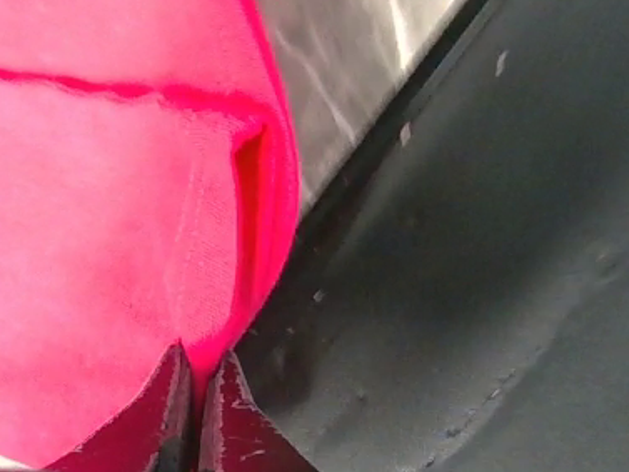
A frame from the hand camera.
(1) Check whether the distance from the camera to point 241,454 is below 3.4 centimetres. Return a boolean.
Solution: False
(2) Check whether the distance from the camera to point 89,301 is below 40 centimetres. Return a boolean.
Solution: True
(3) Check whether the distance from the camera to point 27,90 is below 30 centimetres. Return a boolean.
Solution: True
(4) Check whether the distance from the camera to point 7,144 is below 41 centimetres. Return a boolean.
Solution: True
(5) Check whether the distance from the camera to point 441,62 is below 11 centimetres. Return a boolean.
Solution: False
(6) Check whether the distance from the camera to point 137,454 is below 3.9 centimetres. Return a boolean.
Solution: False
